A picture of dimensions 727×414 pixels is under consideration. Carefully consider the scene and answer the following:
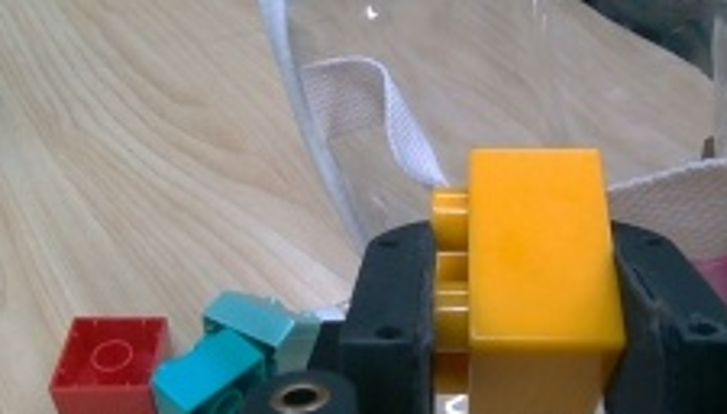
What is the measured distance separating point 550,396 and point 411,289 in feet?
0.087

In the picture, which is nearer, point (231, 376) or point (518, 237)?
point (518, 237)

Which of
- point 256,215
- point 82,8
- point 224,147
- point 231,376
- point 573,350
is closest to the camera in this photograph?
point 573,350

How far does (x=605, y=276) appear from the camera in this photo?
9.0 cm

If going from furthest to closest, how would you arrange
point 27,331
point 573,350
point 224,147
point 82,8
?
1. point 82,8
2. point 224,147
3. point 27,331
4. point 573,350

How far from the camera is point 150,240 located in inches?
12.86

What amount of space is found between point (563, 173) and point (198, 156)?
11.54 inches

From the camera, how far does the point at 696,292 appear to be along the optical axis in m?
0.078

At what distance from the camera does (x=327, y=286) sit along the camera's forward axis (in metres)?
0.311

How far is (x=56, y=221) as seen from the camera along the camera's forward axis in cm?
33.3

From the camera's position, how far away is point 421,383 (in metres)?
0.073

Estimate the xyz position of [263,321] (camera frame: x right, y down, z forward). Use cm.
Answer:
(-3.4, 4.1, 25.4)

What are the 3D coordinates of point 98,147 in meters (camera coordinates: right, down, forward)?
(-0.132, -0.030, 0.378)

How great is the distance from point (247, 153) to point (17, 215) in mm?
109

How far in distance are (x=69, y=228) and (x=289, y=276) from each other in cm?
10.0

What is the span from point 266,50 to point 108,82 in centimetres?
9.9

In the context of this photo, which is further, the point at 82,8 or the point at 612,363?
the point at 82,8

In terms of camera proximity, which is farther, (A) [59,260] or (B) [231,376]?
(A) [59,260]

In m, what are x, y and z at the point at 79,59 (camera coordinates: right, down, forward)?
(-0.166, -0.087, 0.444)

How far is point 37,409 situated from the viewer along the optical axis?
0.258m

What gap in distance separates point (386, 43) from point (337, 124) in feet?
0.107

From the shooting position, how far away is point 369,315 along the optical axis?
0.255ft

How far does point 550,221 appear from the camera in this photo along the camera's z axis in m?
0.098
